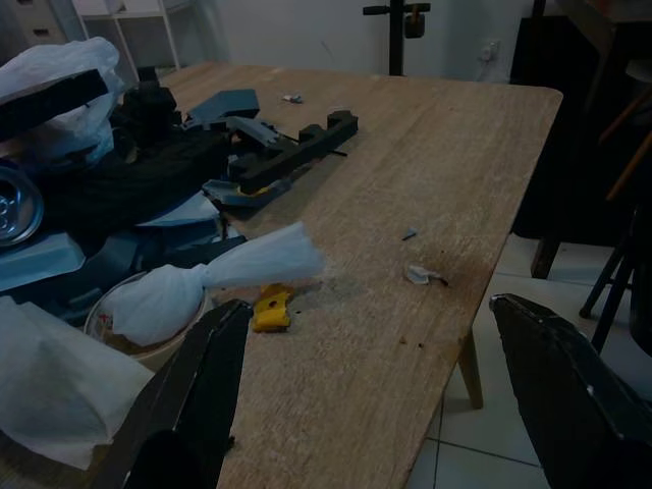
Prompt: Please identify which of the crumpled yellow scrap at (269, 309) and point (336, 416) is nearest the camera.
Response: Point (336, 416) is nearer the lens.

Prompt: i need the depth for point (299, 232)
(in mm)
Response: Point (299, 232) sits about 291 millimeters away.

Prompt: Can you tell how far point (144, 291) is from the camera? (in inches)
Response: 10.5 inches or so.

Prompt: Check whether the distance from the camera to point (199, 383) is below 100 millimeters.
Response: yep

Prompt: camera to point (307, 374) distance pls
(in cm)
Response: 25.5 centimeters.

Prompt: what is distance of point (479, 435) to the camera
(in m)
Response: Approximately 0.902 meters.

